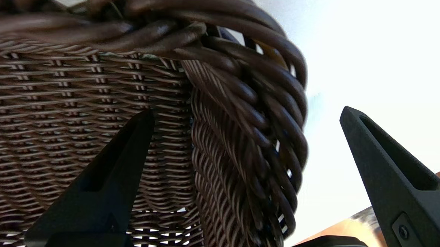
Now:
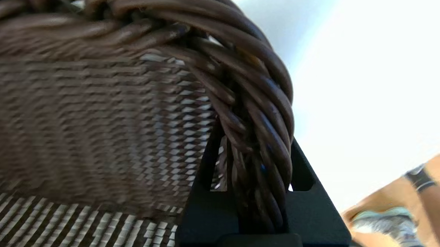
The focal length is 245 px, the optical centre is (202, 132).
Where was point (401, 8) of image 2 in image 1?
out of view
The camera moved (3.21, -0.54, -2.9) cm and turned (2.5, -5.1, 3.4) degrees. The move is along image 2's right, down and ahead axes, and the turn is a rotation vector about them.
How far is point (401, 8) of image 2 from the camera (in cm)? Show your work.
Match in image 1: out of view, so can't triangulate
Depth by eye ≈ 25.5 cm
